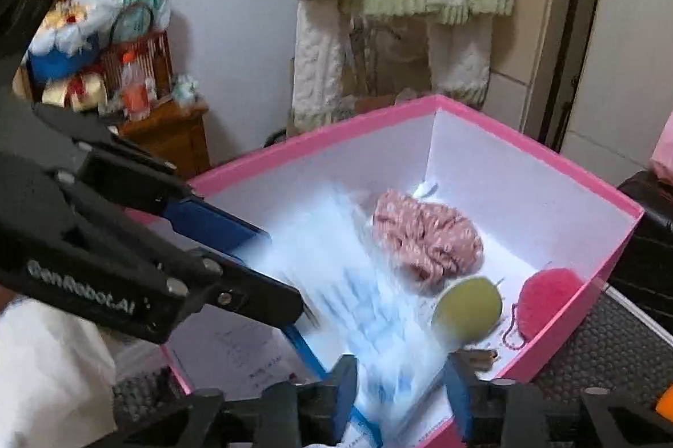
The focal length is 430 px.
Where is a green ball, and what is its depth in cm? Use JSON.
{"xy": [467, 310], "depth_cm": 29.4}
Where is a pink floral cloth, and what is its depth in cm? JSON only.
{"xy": [429, 239], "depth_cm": 32.1}
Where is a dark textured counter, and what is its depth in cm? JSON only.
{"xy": [623, 347], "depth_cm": 31.6}
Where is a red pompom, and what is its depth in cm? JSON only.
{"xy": [549, 298], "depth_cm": 29.3}
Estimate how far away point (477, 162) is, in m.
0.358
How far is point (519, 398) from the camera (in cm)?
9.3
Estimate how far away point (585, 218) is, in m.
0.300
